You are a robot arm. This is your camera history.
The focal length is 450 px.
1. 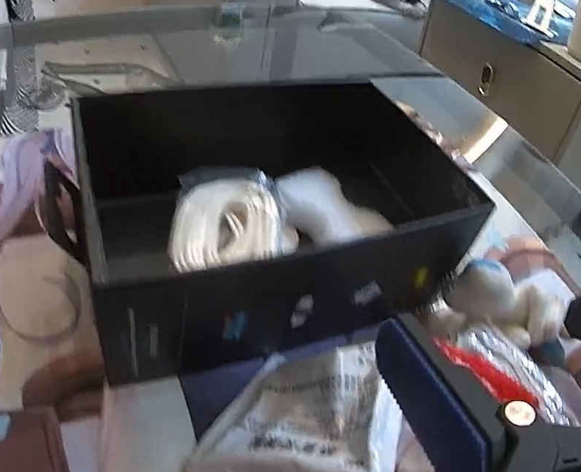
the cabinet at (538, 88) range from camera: 707 mm
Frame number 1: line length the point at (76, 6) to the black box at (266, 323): 1606 mm
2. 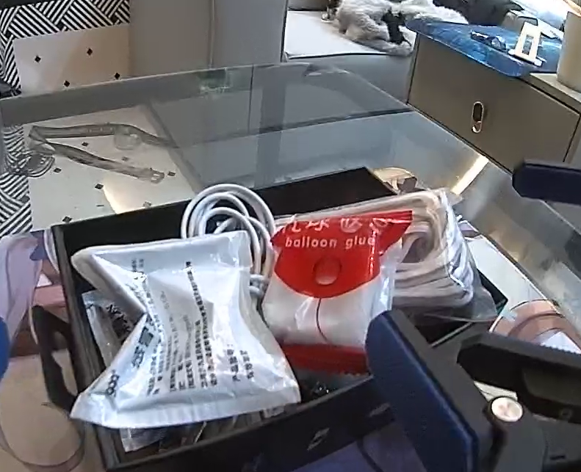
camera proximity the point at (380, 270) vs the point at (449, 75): The point at (380, 270)
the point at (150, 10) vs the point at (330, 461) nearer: The point at (330, 461)
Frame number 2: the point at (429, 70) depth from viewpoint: 883 mm
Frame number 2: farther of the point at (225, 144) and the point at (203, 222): The point at (225, 144)
